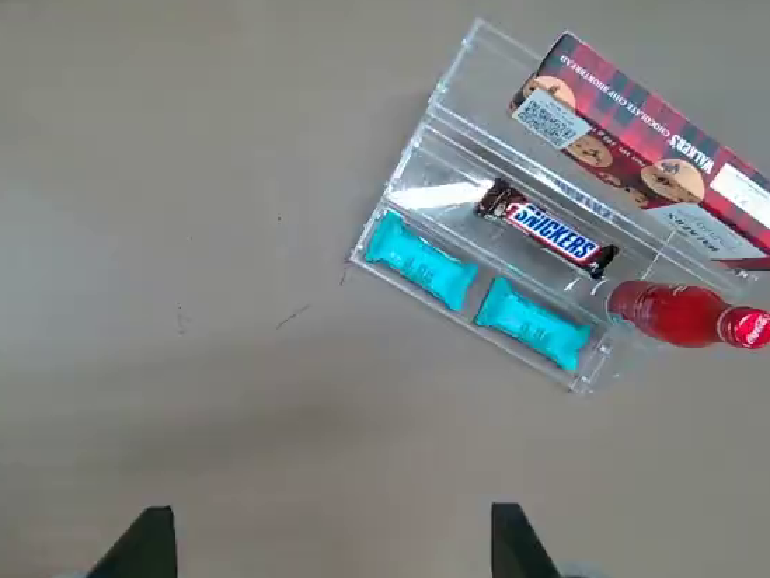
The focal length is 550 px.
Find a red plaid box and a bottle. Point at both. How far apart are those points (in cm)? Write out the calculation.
Red plaid box: pixel (579, 103), depth ≈ 37.9 cm
Bottle: pixel (679, 314), depth ≈ 43.1 cm
Gap in the image plane ≈ 17.9 cm
Depth gap = 43.1 - 37.9 = 5.2 cm
Total distance = √(gap in the image plane² + depth gap²) = √(17.9² + 5.2²) = 18.6 cm
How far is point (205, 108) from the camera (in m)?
0.609
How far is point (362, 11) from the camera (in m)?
0.598
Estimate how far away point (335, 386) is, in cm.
64.2
